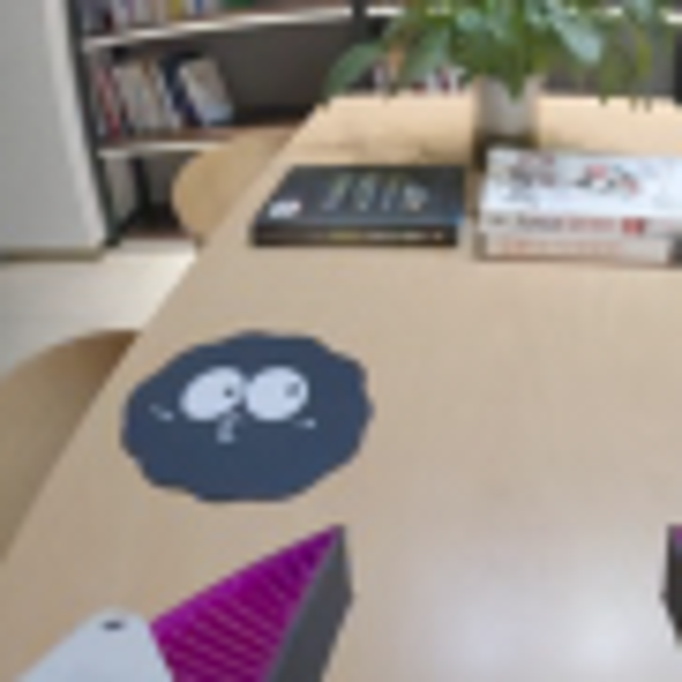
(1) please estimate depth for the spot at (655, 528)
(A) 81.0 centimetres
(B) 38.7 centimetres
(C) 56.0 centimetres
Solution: (B) 38.7 centimetres
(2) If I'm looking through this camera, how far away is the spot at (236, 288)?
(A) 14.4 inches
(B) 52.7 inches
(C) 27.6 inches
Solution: (C) 27.6 inches
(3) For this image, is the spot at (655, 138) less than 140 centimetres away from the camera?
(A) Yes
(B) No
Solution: (A) Yes
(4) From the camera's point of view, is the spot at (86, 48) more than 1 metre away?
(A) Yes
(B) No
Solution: (A) Yes
